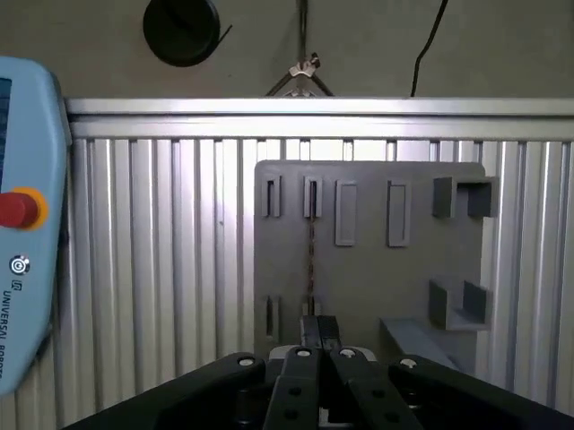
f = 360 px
In the comparison between the ribbed worktop at (160, 270) and point (381, 17), the closer to the camera is the ribbed worktop at (160, 270).
Of point (380, 65) and point (39, 123), the camera is farther from point (380, 65).
From where the picture was taken, the grey holder plate at (377, 270) is about 32.2 centimeters away.
From the viewpoint of this photo, point (344, 233) is 31.3 centimeters away.
In this photo, of point (40, 29) and point (249, 314), the one closer to the camera is point (249, 314).
The distance from the camera to point (112, 19) is 109.6 centimeters.
The Euclidean distance from the ribbed worktop at (160, 270) to the grey holder plate at (377, 270) measures 20.1 centimeters.
distance from point (39, 123) to point (381, 17) is roughly 106.2 centimeters
